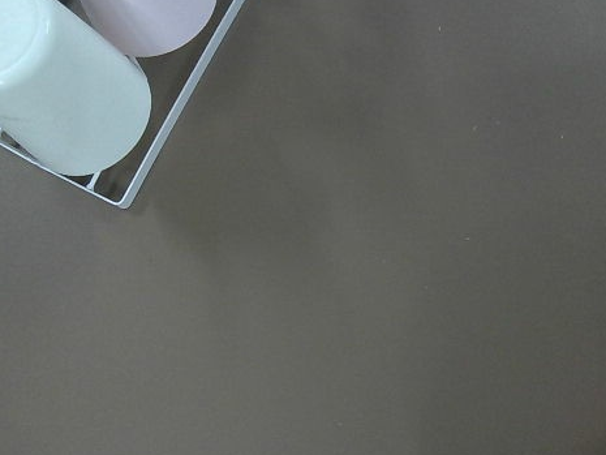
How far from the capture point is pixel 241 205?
0.398m

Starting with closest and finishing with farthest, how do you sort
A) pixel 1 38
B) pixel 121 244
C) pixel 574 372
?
pixel 1 38
pixel 574 372
pixel 121 244

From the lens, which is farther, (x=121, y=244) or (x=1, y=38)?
(x=121, y=244)

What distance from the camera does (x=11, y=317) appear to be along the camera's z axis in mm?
393

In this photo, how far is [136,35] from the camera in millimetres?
318

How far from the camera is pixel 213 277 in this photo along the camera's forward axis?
391 millimetres

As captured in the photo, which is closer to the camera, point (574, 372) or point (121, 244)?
point (574, 372)

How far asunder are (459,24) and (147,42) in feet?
0.693

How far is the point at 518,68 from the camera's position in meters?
0.404

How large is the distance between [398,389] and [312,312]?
7.0cm

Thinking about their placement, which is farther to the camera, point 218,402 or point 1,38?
point 218,402

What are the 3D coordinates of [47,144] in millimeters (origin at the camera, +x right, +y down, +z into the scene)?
(-125, -41, 292)

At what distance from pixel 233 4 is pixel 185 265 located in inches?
7.16

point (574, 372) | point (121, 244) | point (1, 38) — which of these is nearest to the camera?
point (1, 38)

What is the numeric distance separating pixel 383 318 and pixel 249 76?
0.185 m

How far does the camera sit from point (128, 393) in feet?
1.250

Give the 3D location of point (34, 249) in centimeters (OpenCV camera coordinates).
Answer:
(-17.9, 1.5, 39.9)

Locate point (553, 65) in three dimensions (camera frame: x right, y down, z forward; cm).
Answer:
(16.4, -10.6, 40.3)

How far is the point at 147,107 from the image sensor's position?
0.324m

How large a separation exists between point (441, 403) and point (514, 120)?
7.32 inches

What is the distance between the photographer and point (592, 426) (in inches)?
14.39

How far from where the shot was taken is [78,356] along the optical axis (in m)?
0.386

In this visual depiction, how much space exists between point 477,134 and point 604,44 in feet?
0.339
